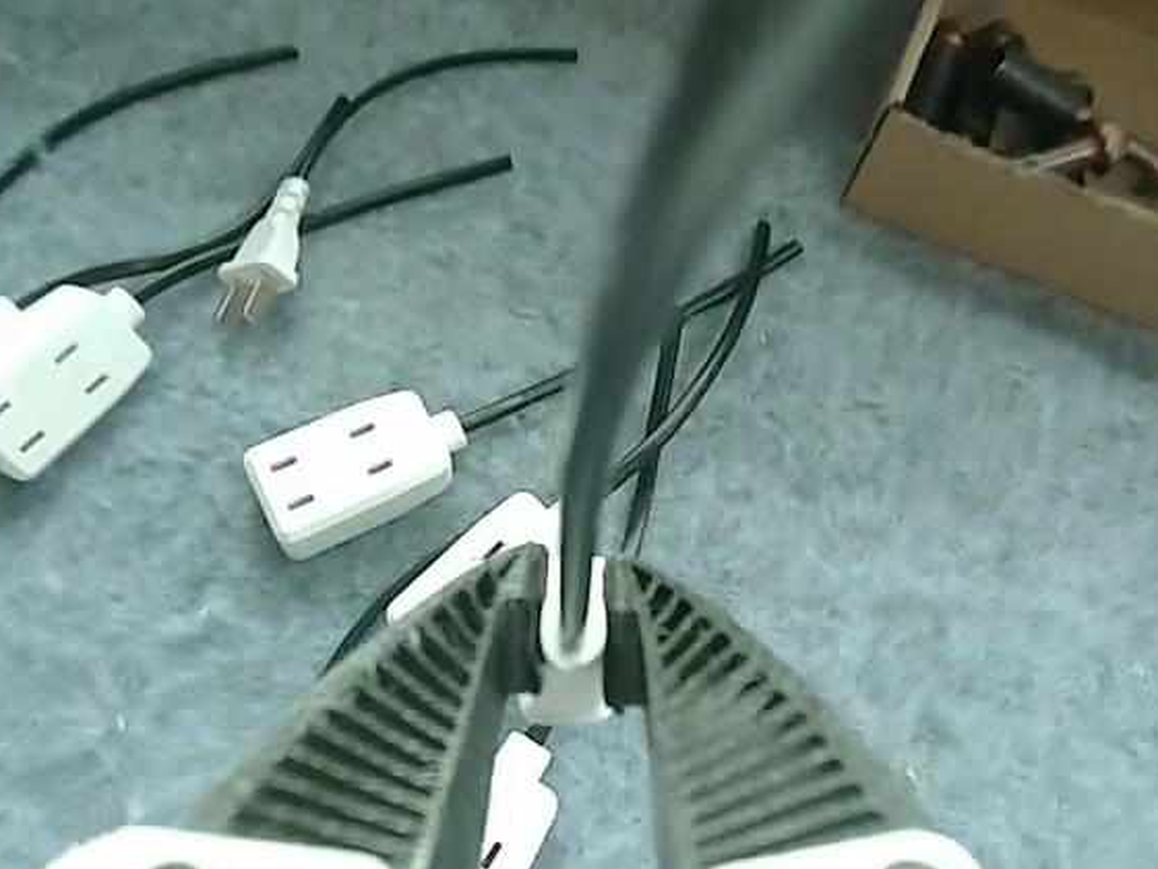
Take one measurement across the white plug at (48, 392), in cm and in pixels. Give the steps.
Actual span ≈ 4.6 cm
Endpoints: (48, 294), (48, 464)
Span in pixels = 464 - 294 = 170 px
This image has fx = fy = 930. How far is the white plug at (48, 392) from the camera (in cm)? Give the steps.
Distance = focal length × actual span / span in pixels = 930 × 4.6 / 170 = 25.2 cm
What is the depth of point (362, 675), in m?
0.091
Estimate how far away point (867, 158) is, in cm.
30.8
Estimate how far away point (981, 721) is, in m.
0.257
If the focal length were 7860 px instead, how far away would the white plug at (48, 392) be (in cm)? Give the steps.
Distance = focal length × actual span / span in pixels = 7860 × 4.6 / 170 = 212.7 cm
